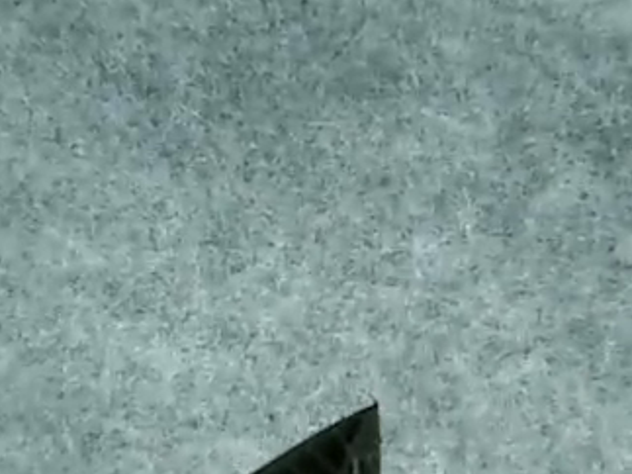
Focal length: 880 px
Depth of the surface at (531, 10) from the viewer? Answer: 15.3 cm from the camera.
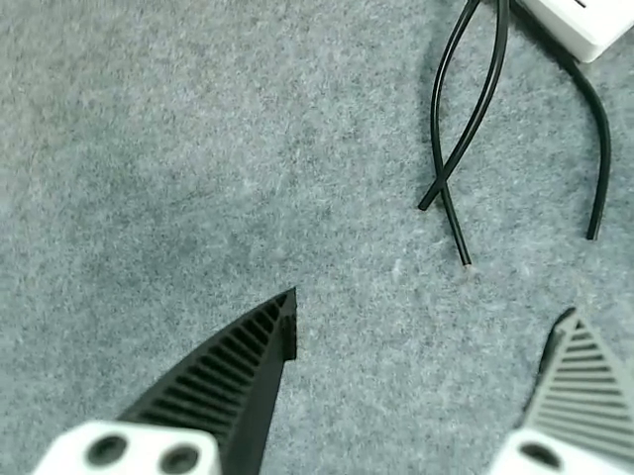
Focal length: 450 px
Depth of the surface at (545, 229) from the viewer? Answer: 20.1 cm from the camera.
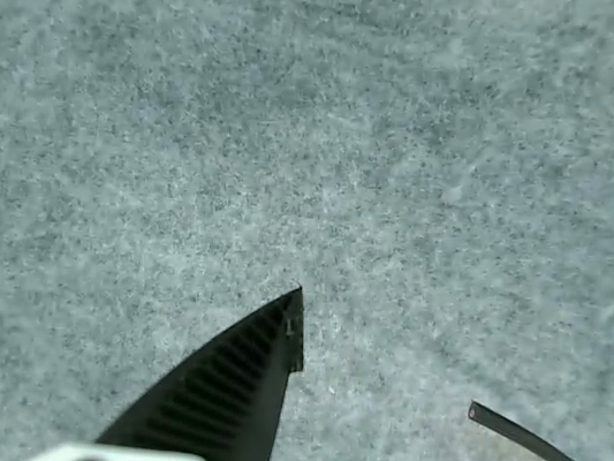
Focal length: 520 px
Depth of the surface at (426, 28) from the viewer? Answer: 14.9 cm from the camera.
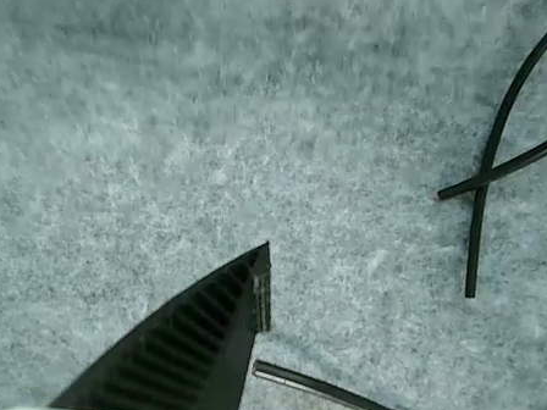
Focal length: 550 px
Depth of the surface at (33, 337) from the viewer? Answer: 20.7 cm from the camera.
